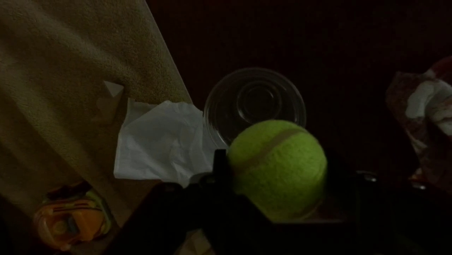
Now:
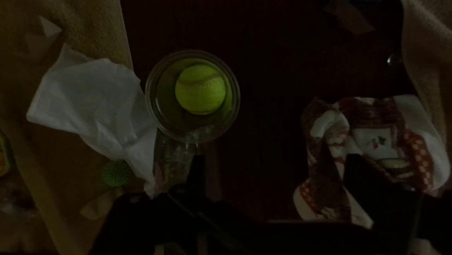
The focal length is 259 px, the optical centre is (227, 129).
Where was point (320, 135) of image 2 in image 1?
[421, 113]
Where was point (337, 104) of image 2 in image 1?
[430, 71]
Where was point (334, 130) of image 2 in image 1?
[438, 102]
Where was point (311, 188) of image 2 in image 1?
[429, 179]
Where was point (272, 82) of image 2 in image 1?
[339, 71]
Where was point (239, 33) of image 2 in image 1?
[288, 32]
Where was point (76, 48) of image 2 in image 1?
[139, 99]
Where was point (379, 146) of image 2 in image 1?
out of view
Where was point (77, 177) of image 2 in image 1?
hidden
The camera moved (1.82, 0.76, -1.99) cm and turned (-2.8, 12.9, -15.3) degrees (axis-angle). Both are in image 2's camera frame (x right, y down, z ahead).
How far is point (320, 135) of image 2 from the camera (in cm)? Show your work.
Match in image 1: (421, 113)
Lens distortion: small
Without the rotation = (421, 113) rotated by (2.8, -12.9, 15.3) degrees = (342, 141)
Disparity in x = 342 - 320 = 22 px
Pixels from centre = 342 - 227 = 115 px
Depth = (focal length × move right - pixels from centre × move ahead) / disparity = (259 × 1.82 - 115 × (-1.99)) / 22 = (471.38 - (-228.85)) / 22 = 700.23 / 22 = 31.8 cm
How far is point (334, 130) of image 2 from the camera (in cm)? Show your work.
Match in image 1: (438, 102)
Lens distortion: small
Without the rotation = (438, 102) rotated by (2.8, -12.9, 15.3) degrees = (357, 136)
Disparity in x = 357 - 334 = 23 px
Pixels from centre = 357 - 227 = 130 px
Depth = (focal length × move right - pixels from centre × move ahead) / disparity = (259 × 1.82 - 130 × (-1.99)) / 23 = (471.38 - (-258.7)) / 23 = 730.08 / 23 = 31.7 cm
